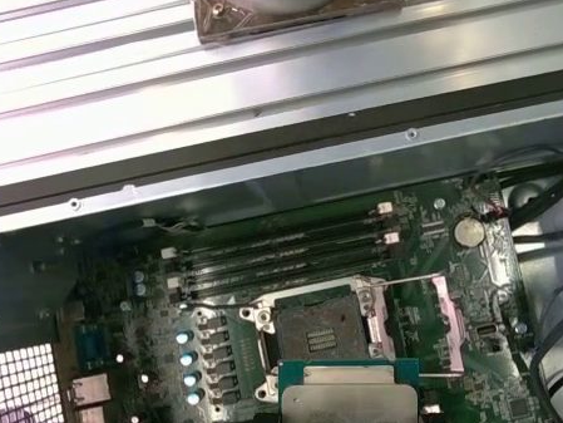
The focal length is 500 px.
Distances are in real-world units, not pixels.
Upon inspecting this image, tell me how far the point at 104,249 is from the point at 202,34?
176 millimetres

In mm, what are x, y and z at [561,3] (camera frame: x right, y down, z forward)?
(215, -160, 373)

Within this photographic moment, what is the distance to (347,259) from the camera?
1.108 ft

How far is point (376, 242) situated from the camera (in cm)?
33.6

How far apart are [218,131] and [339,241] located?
12.8cm

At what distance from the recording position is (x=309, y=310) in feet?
1.09

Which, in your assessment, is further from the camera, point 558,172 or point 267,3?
point 267,3

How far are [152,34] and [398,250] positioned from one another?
0.25m

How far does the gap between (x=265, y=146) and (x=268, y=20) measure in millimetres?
218

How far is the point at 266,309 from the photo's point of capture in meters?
0.34

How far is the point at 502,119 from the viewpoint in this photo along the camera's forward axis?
19.5 cm

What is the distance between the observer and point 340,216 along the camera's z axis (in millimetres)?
342

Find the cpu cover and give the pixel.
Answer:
(452, 324)

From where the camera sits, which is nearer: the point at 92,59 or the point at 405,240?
the point at 405,240

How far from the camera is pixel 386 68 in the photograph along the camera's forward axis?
38.0cm

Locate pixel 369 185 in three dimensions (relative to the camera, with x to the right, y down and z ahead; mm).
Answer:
(57, -17, 321)

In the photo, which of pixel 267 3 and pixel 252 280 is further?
pixel 267 3

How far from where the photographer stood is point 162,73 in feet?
1.30
